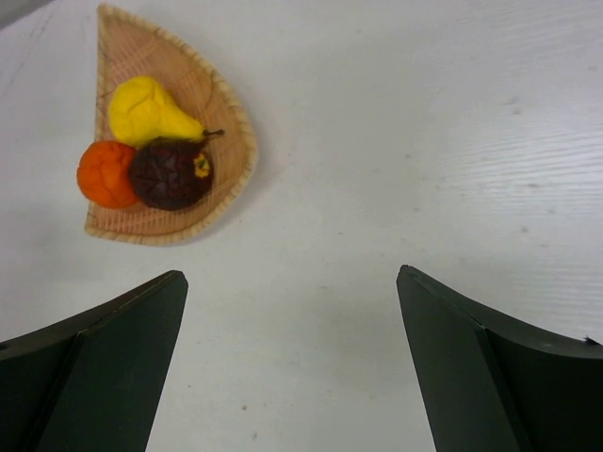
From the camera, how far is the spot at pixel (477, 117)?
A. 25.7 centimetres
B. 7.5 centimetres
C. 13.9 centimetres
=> A. 25.7 centimetres
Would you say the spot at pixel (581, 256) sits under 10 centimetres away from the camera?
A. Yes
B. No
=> B. No
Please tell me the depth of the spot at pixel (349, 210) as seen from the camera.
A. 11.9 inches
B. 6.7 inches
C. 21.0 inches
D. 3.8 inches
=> A. 11.9 inches
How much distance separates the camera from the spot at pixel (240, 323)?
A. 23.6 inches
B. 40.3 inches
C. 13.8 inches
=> C. 13.8 inches
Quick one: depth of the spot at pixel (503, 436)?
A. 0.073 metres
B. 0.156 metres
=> A. 0.073 metres
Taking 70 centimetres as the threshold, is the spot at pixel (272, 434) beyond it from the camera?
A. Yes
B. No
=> B. No
